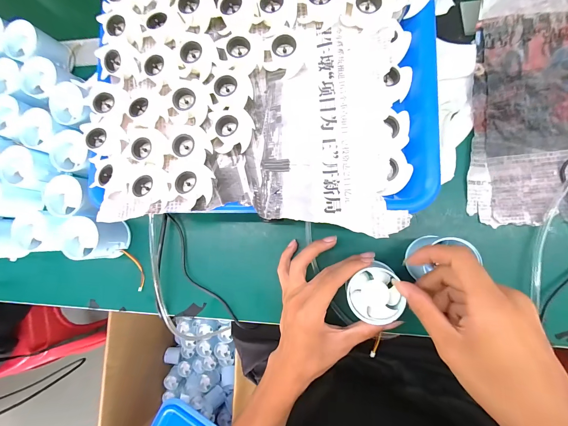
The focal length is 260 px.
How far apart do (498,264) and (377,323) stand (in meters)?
0.163

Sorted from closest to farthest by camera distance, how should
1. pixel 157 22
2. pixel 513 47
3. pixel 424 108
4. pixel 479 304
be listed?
pixel 479 304 < pixel 424 108 < pixel 157 22 < pixel 513 47

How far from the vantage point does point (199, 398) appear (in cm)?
83.5

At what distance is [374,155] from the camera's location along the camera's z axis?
0.225m

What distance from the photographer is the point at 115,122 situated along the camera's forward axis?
26.0 cm

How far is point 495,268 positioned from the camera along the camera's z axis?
285 mm

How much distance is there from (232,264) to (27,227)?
264mm

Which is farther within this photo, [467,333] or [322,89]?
[322,89]

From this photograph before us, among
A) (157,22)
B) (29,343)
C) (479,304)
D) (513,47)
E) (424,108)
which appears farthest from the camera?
(29,343)

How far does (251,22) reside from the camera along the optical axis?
24.9cm

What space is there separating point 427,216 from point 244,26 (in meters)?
0.277

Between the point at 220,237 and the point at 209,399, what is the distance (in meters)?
0.749

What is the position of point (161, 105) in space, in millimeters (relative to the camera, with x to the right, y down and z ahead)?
(-121, -105, 255)

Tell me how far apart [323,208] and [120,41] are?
0.260m

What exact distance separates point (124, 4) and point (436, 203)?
39.6 centimetres

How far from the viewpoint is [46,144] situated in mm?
327

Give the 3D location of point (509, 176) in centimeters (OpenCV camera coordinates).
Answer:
(24.9, -4.0, 28.8)

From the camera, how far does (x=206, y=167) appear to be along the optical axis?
246 millimetres

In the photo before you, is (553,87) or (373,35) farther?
(553,87)

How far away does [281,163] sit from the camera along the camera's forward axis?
24.0 centimetres

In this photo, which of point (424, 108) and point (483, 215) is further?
point (483, 215)

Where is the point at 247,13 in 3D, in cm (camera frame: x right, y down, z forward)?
(-3.5, -19.0, 24.7)

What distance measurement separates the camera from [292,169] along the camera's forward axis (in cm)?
23.8
